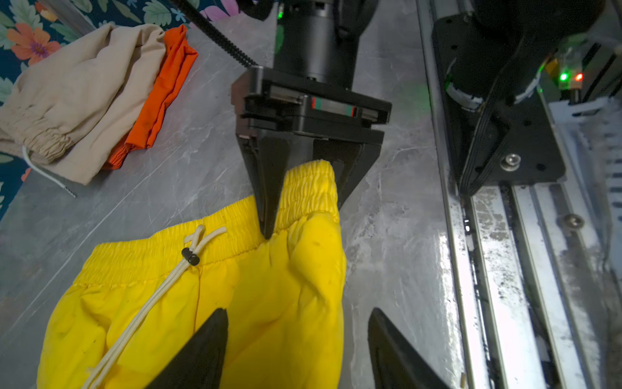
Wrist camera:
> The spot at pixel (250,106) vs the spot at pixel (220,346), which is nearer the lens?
spot at pixel (220,346)
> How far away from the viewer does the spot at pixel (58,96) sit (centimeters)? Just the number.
31
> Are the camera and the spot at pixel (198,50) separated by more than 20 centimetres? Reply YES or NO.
YES
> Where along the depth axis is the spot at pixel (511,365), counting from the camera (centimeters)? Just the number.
14
